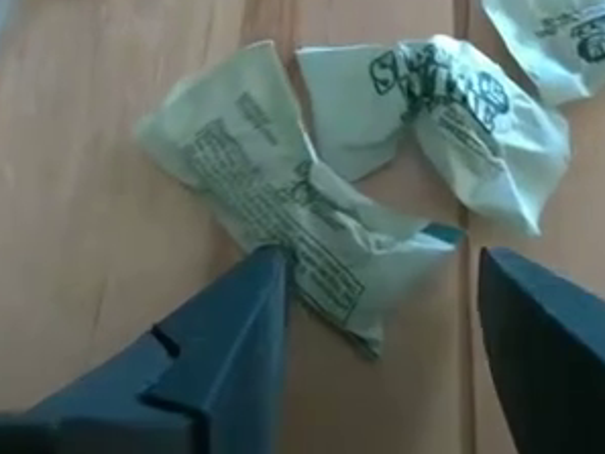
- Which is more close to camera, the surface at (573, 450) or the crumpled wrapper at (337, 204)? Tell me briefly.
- Should be the surface at (573, 450).
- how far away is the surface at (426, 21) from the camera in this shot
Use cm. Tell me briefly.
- It's about 13.4 cm away.
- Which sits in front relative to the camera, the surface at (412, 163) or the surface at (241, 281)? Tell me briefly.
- The surface at (241, 281) is nearer the lens.
